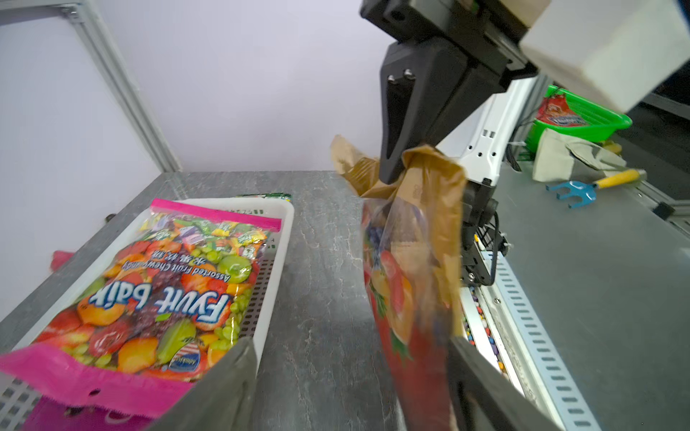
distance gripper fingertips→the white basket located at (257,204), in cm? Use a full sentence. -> The Euclidean distance from the gripper fingertips to the white basket located at (257,204) is 38.1 cm.
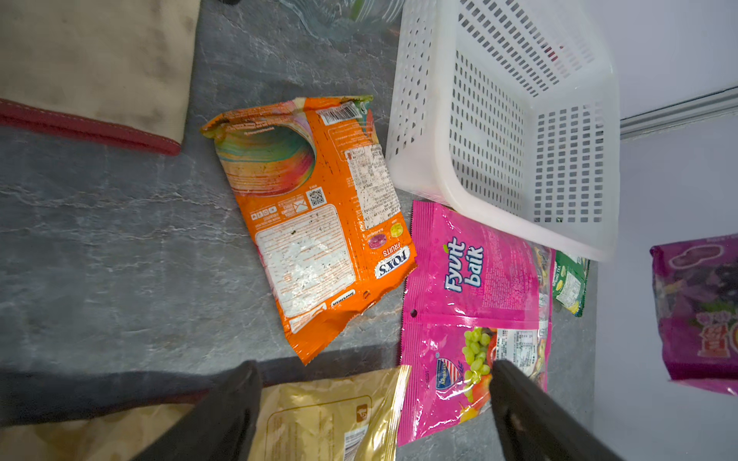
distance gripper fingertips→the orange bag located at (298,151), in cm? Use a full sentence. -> The Euclidean distance from the gripper fingertips to the orange bag located at (298,151) is 13.7 cm.
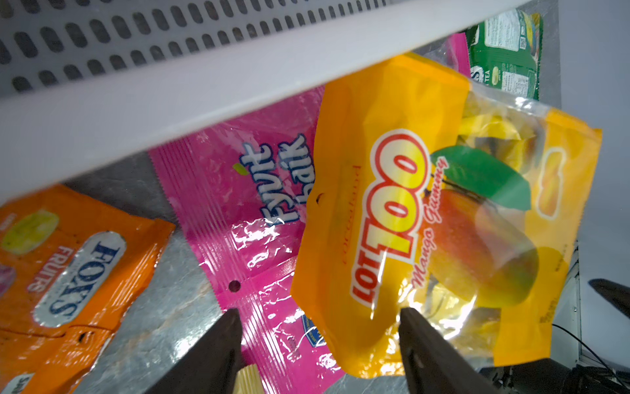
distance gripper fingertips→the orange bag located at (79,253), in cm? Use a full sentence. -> The Euclidean distance from the gripper fingertips to the orange bag located at (79,253) is 11.2 cm.
